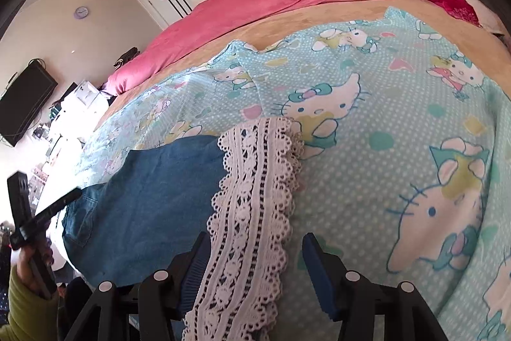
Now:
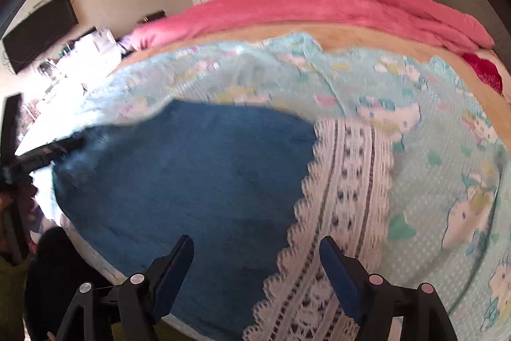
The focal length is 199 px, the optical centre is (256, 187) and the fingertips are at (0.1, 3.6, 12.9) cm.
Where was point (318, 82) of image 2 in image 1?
[248, 92]
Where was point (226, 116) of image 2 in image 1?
[165, 156]
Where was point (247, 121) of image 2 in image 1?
[176, 157]
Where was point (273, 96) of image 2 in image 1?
[204, 125]
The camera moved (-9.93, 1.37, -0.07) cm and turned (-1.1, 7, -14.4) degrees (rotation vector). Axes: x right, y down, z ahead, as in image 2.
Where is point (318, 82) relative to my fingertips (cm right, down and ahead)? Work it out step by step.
In image 1: (248, 92)
Lens distortion: too large to triangulate
Depth ≈ 25.6 cm
Right of the camera ≈ 9.1 cm
Down from the camera ≈ -15.6 cm
From the fingertips = (right, down, depth) - fingertips = (9.1, -15.6, 25.6) - (0.1, 3.6, 12.9) = (9.0, -19.2, 12.7) cm
Would closing now pinch that exact spot? no
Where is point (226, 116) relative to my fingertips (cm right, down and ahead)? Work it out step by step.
In image 1: (165, 156)
Lens distortion: too large to triangulate
Depth ≈ 22.4 cm
Right of the camera ≈ -3.6 cm
Down from the camera ≈ -8.5 cm
From the fingertips = (right, down, depth) - fingertips = (-3.6, -8.5, 22.4) - (0.1, 3.6, 12.9) = (-3.7, -12.1, 9.5) cm
Would closing now pinch that exact spot? no
